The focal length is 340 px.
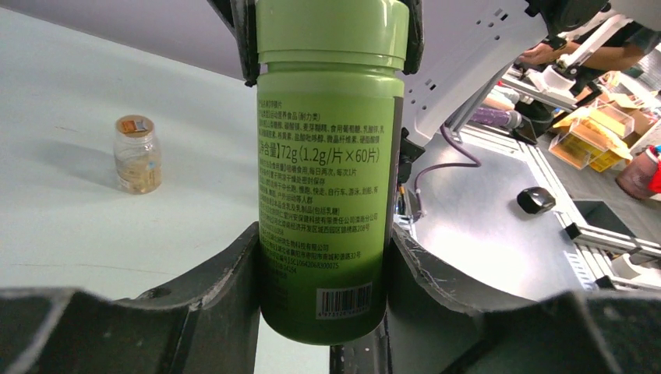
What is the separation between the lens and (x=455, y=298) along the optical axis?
0.222 ft

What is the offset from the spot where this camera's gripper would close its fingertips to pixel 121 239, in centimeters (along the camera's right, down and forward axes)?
(-24.1, 4.1, 23.3)

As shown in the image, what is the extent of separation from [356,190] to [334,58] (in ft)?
0.12

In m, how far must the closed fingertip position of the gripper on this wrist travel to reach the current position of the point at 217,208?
0.34

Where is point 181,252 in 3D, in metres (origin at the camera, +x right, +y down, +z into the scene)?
(-0.180, 0.077, 0.397)

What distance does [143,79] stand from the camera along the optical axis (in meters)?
0.57

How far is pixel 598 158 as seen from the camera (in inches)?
111.68

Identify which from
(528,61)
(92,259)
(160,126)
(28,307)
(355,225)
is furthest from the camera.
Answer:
(528,61)

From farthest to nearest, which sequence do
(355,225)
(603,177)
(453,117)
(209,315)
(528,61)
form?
1. (603,177)
2. (528,61)
3. (453,117)
4. (355,225)
5. (209,315)

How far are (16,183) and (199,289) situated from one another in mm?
456

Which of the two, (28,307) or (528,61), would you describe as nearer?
(28,307)

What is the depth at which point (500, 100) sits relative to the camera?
0.98 metres

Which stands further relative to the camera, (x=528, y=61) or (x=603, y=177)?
(x=603, y=177)

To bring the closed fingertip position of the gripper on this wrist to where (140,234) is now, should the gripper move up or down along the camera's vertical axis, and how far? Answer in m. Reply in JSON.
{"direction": "down", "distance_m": 0.037}

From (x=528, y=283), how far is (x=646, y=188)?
3247 mm

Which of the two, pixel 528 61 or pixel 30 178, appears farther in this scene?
pixel 528 61

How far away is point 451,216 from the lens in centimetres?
60.8

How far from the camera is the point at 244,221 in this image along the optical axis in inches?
17.97

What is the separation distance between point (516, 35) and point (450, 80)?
8.1 cm

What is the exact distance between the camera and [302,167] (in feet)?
0.32

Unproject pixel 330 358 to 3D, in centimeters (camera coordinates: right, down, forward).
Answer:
(-0.3, 19.3, 37.6)

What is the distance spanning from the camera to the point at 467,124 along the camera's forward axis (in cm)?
87.4

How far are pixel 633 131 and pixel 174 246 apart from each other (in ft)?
12.22

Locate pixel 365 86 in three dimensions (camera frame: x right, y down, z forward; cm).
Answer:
(0.9, -2.8, 9.3)

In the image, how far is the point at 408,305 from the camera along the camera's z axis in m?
0.09

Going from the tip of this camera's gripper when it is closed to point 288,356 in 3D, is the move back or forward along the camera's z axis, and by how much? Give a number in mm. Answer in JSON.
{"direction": "forward", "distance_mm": 212}

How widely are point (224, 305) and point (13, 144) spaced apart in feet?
1.69
